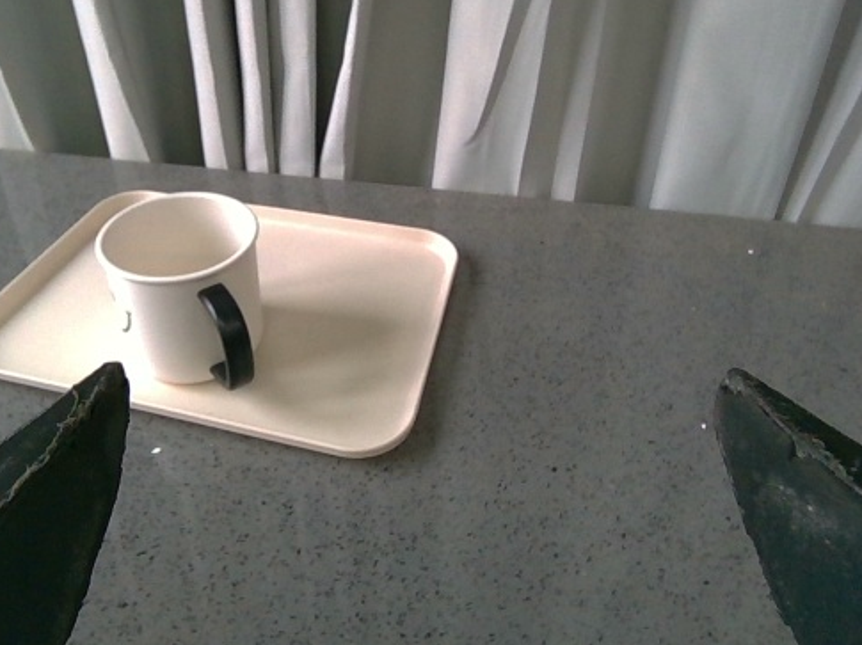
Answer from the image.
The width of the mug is 3.3 inches.
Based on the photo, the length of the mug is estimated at 4.7 inches.
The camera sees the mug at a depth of 18.4 inches.
